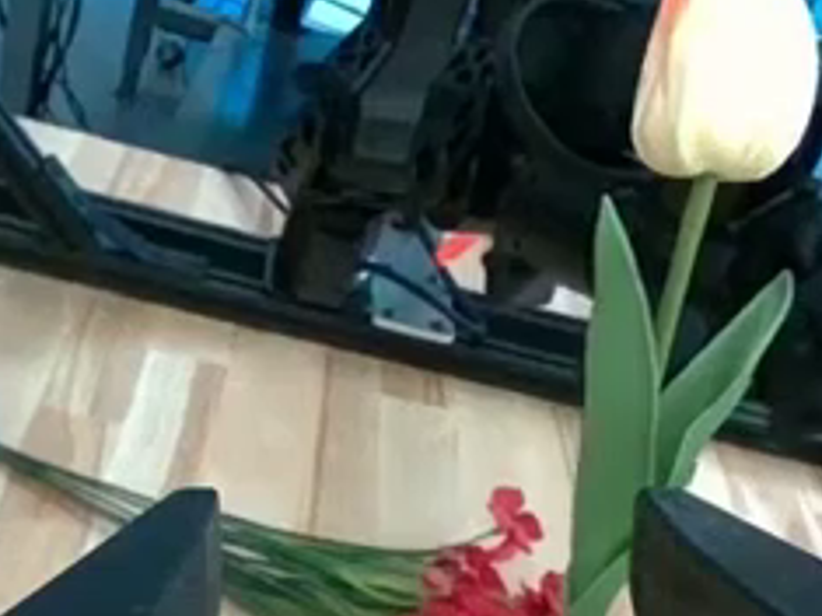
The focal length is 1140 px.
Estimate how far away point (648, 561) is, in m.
0.103
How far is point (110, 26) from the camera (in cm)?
269.9
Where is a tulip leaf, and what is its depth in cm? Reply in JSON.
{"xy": [697, 400], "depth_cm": 24.8}
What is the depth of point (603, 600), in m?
0.245
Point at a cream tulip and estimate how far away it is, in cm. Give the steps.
Position in the image: (729, 64)
Edge pixels: (649, 45), (815, 72)
Apparent size = sqrt((815 - 649)^2 + (72 - 45)^2) = 168 px
Physical size ≈ 3.3 cm
Distance from the camera = focal length * physical size / apparent size = 1140 * 3.3 / 168 = 22.4 cm
